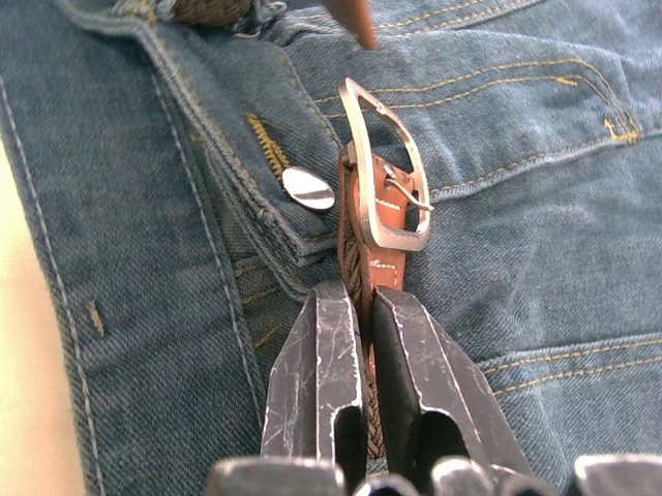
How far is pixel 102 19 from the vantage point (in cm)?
12.0

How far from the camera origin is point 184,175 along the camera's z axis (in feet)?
0.377

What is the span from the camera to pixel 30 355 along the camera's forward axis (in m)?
0.094

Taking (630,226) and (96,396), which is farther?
(630,226)

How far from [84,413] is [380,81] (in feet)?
0.429

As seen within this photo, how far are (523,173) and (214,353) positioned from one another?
0.118 meters

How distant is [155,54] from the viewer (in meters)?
0.116

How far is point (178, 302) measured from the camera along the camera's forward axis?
104 millimetres

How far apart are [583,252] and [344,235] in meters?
0.099

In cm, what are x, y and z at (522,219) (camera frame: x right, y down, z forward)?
(6.5, -1.0, 13.7)

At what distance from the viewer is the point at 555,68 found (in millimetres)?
165

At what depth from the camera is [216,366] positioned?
0.332 feet

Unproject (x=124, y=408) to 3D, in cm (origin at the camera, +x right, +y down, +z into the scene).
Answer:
(-4.8, 3.7, 9.3)

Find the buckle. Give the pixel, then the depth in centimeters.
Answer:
[397, 238], 10.1 centimeters

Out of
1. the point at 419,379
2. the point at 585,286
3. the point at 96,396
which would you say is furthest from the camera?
the point at 585,286

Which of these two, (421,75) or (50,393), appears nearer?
(50,393)

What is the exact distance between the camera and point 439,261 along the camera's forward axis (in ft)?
0.395

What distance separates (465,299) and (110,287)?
0.315 ft
